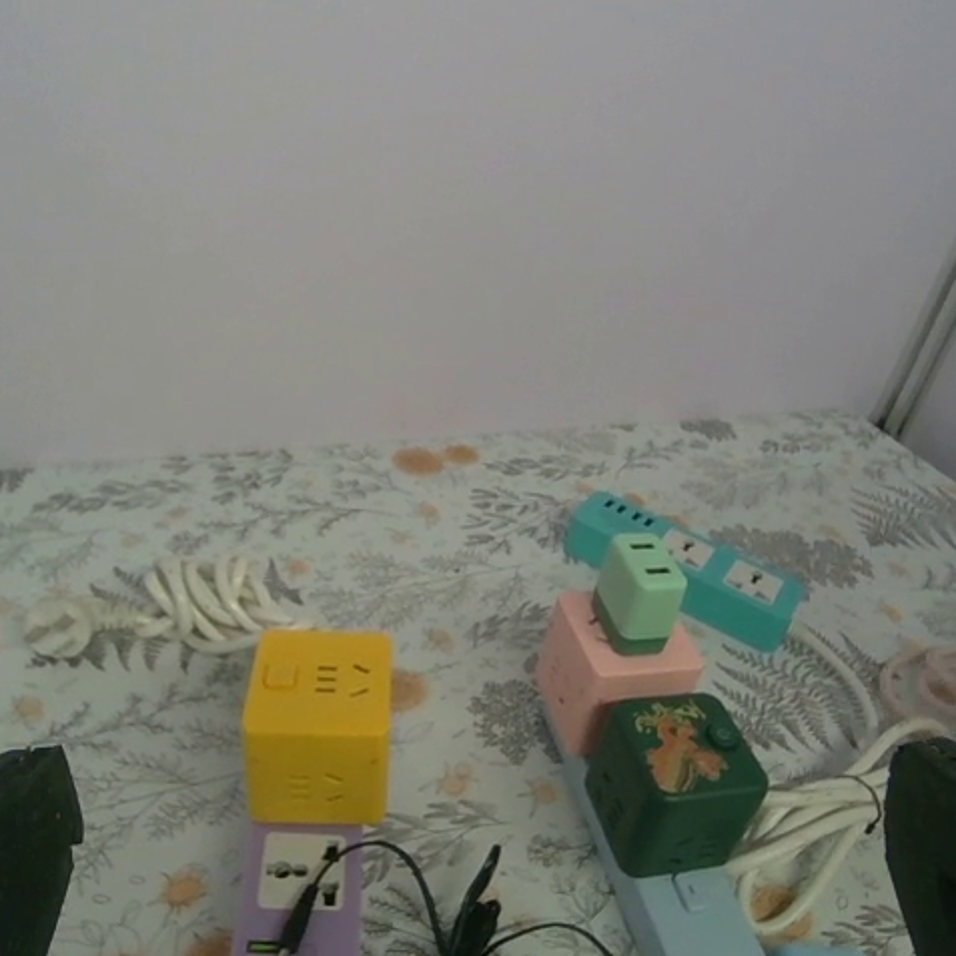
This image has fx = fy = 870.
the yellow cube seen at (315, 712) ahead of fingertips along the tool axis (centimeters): 20.5
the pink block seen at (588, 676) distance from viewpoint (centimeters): 40.9
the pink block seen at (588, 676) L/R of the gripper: right
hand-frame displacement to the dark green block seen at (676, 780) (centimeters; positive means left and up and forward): (-8.5, -19.2, 20.0)
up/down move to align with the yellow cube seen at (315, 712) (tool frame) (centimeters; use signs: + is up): -16.2
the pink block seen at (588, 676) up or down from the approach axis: down
